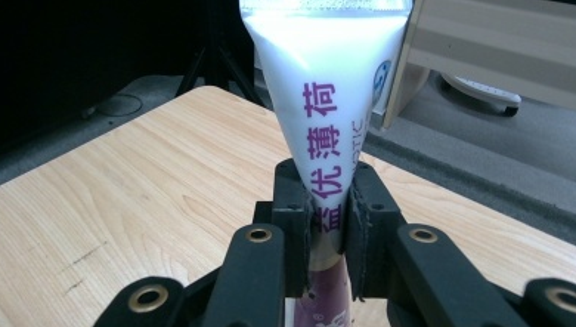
Tell me the distance between the camera and the white tube seen at x=327, y=98. Answer in cm. Round it. Answer in a sentence.
The distance from the camera to the white tube seen at x=327, y=98 is 8 cm.
For this image, determine the depth of the spot at x=49, y=99. Answer in cm. Round it. Answer in a sentence.
The camera sees the spot at x=49, y=99 at a depth of 126 cm.
Compute the depth of the spot at x=65, y=247 in camera coordinates. Answer in cm. Round it. Answer in a sentence.
By my estimate, the spot at x=65, y=247 is 29 cm from the camera.
What's the depth to the spot at x=479, y=209 in cm? Round it. Answer in a sentence.
From where the picture was taken, the spot at x=479, y=209 is about 33 cm away.
closer one? the spot at x=414, y=70 / the spot at x=304, y=170
Answer in a sentence.
Between the spot at x=414, y=70 and the spot at x=304, y=170, the lens is nearest to the spot at x=304, y=170.
